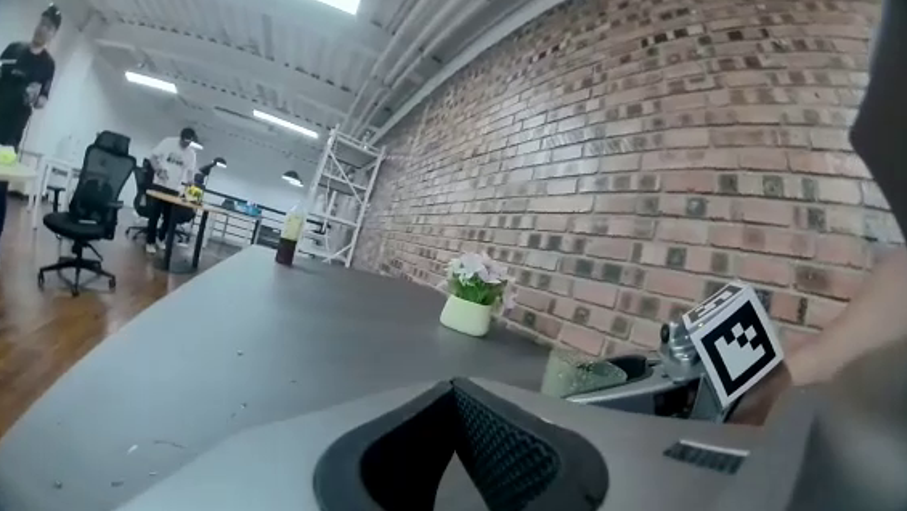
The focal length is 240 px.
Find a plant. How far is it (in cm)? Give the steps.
Location: (477, 278)
Opposite edges: (448, 274), (507, 282)
Size in pixels = √((507 - 448)² + (282 - 274)²) = 60 px
Real size ≈ 14.6 cm
Depth = focal length · real size / size in pixels = 240 · 14.6 / 60 = 58.4 cm
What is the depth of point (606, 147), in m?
0.622
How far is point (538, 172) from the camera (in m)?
0.817
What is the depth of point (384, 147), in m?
2.813
